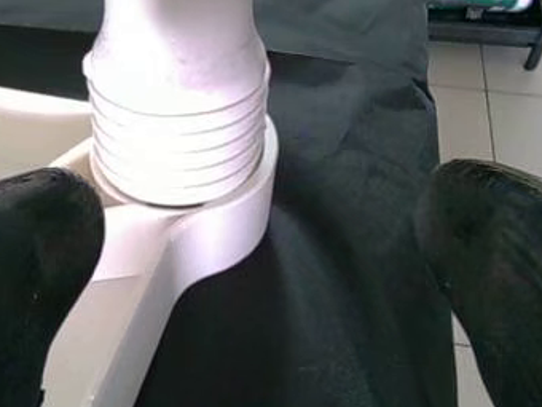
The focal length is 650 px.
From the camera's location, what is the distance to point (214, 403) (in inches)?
7.18

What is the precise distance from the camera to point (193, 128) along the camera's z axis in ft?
0.548

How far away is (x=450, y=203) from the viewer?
0.096 meters

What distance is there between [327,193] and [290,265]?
0.109 ft

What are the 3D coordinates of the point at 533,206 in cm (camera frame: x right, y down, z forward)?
(3.0, 0.0, 7.7)

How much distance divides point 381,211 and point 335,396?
68mm

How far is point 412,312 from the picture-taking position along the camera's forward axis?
200 mm

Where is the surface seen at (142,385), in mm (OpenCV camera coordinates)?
(-37, 52, 185)

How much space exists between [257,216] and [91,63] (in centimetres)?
6.8

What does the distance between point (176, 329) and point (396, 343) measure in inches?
2.53

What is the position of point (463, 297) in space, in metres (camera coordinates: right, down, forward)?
(0.026, 0.013, 0.093)

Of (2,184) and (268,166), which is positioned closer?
(2,184)

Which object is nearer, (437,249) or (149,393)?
(437,249)

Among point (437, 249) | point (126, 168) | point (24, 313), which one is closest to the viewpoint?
point (24, 313)

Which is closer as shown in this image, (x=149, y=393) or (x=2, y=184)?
(x=2, y=184)

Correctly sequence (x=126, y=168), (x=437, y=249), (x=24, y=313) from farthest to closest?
(x=126, y=168)
(x=437, y=249)
(x=24, y=313)

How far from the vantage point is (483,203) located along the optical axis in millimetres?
85

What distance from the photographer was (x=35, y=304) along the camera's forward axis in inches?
2.87

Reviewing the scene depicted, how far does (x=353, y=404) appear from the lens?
18.3 cm

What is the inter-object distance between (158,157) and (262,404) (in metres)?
0.074

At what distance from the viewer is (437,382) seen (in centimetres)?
18.7

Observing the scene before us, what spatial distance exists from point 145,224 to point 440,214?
102 mm

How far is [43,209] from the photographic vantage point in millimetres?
81
